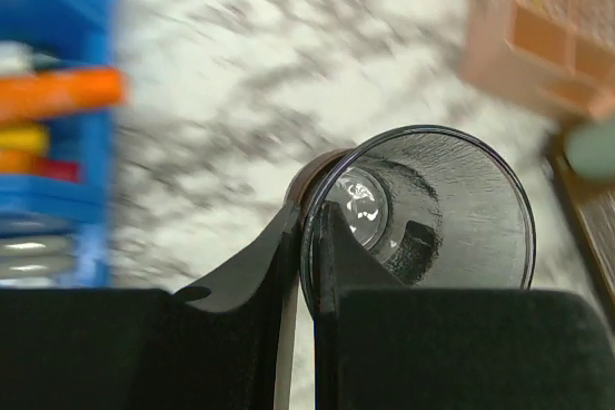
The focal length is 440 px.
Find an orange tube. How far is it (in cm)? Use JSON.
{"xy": [1, 100], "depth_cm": 29.8}
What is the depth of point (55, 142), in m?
0.342
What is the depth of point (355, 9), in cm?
50.6
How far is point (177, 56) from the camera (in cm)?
42.1
